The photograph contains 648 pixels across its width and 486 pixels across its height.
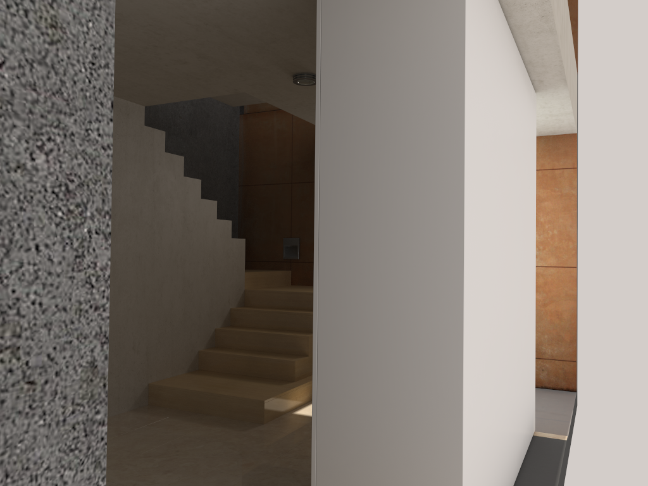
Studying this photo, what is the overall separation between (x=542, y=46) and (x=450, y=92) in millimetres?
1582

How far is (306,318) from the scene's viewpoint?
5.37 metres

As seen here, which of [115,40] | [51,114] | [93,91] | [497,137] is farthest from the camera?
[115,40]

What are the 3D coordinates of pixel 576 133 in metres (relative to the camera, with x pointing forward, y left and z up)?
(5.50, -2.47, 1.07)

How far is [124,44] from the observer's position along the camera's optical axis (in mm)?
3294

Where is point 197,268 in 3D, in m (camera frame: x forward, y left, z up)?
(5.29, 1.20, -0.24)

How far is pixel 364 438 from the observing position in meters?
2.14

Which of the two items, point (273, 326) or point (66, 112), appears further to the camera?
point (273, 326)

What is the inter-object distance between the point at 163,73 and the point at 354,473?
289cm

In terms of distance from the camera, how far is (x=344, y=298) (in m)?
2.19

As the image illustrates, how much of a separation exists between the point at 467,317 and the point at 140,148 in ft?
11.4

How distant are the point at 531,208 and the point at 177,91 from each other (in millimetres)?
2728

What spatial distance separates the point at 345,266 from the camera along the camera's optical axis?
86.3 inches

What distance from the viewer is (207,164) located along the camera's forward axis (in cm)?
670

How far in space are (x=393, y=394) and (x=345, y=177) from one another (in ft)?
2.78

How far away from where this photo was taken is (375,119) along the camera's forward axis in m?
2.15

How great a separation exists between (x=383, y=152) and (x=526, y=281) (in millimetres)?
1921

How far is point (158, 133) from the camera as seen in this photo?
4.83 m

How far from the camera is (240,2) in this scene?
2.73 metres

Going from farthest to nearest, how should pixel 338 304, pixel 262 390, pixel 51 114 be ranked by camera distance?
pixel 262 390 > pixel 338 304 > pixel 51 114

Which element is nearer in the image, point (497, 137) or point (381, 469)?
point (381, 469)

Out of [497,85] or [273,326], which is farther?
[273,326]

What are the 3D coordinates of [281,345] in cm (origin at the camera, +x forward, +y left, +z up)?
(520, 40, -95)
